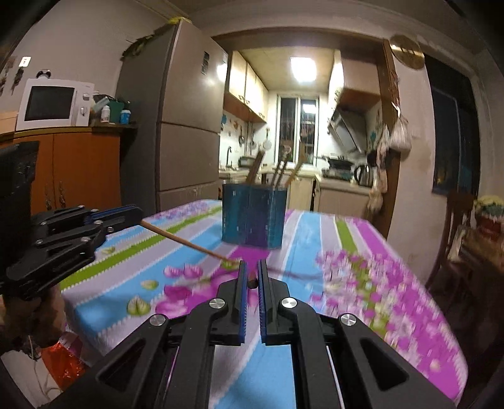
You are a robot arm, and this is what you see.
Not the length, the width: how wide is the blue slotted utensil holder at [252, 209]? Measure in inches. Approx. 5.5 in.
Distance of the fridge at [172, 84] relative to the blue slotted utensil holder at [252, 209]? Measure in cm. Approx. 84.2 cm.
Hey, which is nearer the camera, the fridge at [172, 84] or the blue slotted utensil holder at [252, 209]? The blue slotted utensil holder.
